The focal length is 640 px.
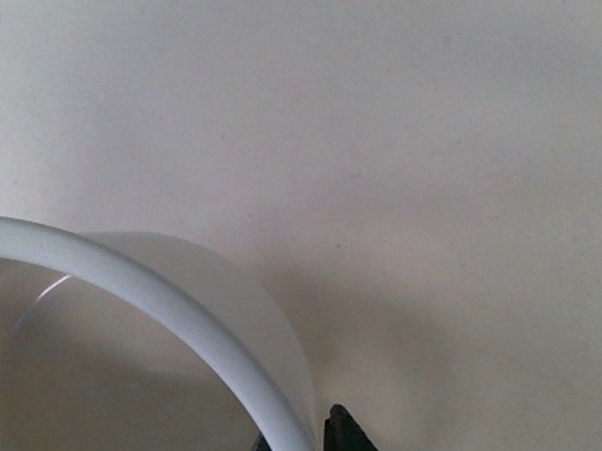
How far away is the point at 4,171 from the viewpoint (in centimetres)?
18.2

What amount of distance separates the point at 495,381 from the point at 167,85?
12.1 cm

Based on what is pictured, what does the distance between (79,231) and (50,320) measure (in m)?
0.029

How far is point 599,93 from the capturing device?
0.175 metres

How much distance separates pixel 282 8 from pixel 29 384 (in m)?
0.122

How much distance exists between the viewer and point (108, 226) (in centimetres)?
17.8

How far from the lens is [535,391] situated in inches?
6.65

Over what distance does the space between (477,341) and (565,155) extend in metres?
0.054

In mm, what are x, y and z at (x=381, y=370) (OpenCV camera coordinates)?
(22, 39, 171)

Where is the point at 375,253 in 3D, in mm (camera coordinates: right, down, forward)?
(20, 8, 174)

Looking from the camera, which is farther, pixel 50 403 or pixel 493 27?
pixel 493 27

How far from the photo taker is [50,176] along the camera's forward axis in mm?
181

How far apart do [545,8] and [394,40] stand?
40 millimetres

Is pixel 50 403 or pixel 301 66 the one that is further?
pixel 301 66

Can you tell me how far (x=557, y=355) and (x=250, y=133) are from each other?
102 mm

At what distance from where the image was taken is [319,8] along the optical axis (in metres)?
0.181

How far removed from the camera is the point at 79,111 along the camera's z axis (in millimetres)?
182

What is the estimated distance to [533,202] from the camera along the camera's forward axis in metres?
0.174

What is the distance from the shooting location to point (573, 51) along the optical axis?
0.177 meters

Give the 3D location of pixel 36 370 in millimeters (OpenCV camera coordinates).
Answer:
(-69, 38, 159)
